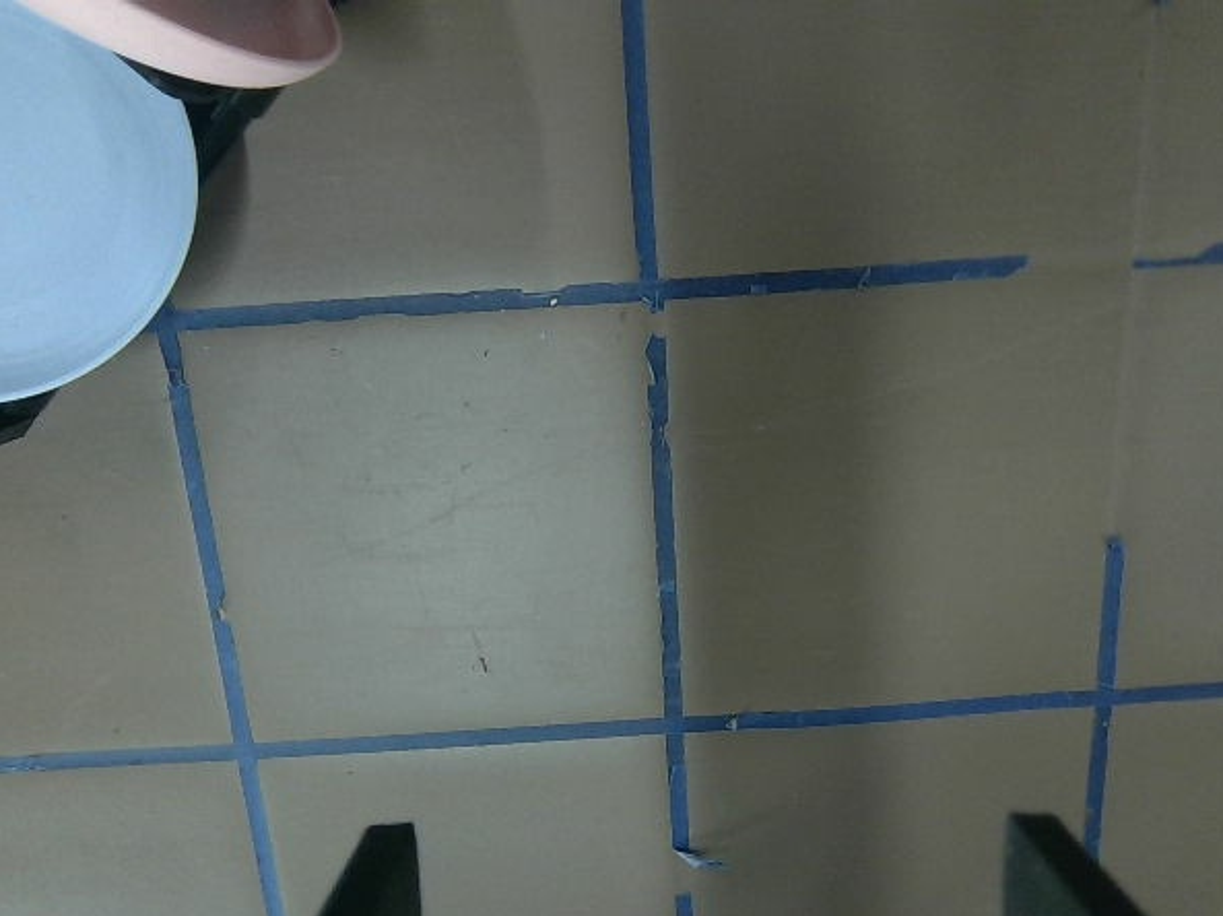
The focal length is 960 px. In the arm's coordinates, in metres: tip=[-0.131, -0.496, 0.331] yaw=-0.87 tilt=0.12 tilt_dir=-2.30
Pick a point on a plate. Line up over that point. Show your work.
Plate: pixel (79, 155)
Spot straight below the gripper: (644, 454)
Offset right in the image ~ -0.259 m
Offset up in the image ~ 0.149 m
Image right, in the arm's axes = (cos(yaw), sin(yaw)) = (cos(-0.87), sin(-0.87)) = (0.645, -0.764)
Image up, in the arm's axes = (-sin(yaw), cos(yaw)) = (0.764, 0.645)
Move = offset right * image right + offset up * image up = -0.259 * (0.645, -0.764) + 0.149 * (0.764, 0.645) = (-0.053, 0.294) m
New position = tip + move = (-0.131, -0.496) + (-0.053, 0.294) = (-0.184, -0.202) m
Distance to move = sqrt((-0.053)**2 + 0.294**2) = 0.299 m
Already lined up (within 0.02 m)? 0.299 >= 0.02, so no
